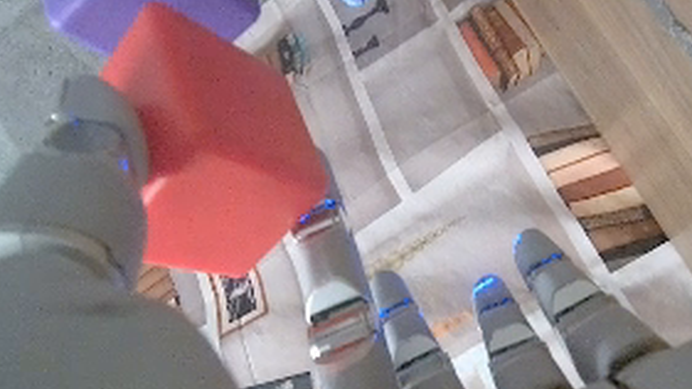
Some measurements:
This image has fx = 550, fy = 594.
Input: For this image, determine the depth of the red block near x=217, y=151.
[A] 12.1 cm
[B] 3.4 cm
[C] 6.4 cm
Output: A
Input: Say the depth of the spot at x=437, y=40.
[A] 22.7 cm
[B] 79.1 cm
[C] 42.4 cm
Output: B
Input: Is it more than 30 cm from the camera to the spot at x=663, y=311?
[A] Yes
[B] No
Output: A
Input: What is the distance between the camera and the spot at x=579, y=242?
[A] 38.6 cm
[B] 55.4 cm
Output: B
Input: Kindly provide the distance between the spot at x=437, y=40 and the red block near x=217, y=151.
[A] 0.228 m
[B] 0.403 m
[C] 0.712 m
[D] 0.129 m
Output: C
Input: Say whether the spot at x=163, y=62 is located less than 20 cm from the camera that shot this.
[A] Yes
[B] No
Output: A
